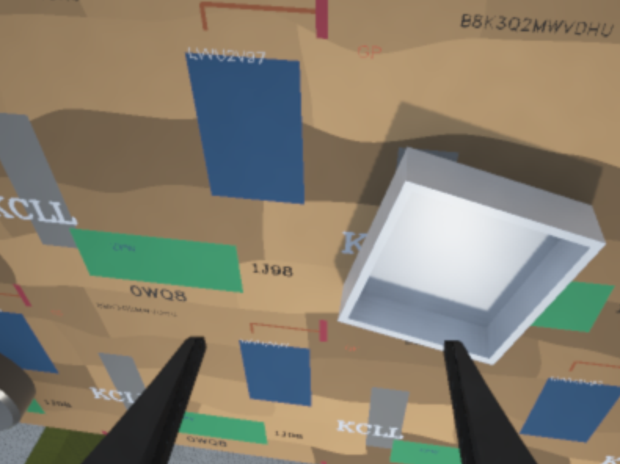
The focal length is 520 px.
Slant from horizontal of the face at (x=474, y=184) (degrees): 90 degrees
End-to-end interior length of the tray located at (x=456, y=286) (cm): 7.2 cm
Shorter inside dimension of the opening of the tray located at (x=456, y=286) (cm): 6.3 cm
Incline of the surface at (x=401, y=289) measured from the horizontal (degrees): 0 degrees
